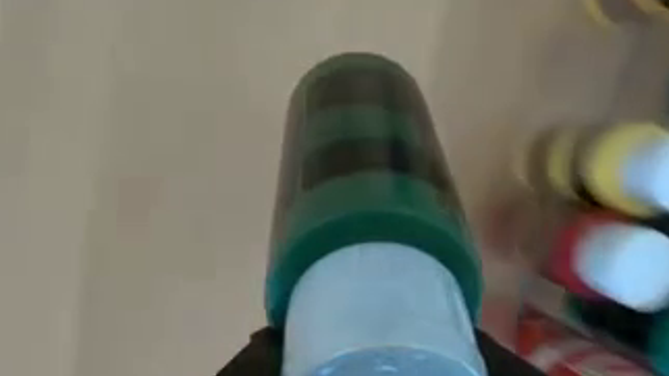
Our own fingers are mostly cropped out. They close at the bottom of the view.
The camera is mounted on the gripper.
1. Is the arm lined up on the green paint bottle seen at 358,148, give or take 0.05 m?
yep
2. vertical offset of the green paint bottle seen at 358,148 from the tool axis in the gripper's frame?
up: 0.031 m
